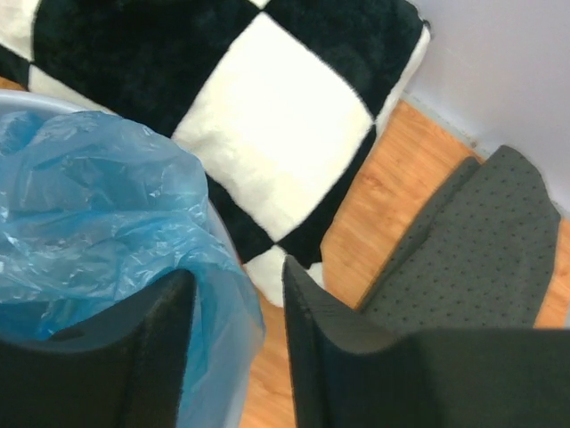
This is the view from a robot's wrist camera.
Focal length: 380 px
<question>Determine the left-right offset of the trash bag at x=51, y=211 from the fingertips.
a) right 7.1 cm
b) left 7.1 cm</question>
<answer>b</answer>
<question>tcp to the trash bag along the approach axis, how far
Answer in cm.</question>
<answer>1.2 cm</answer>
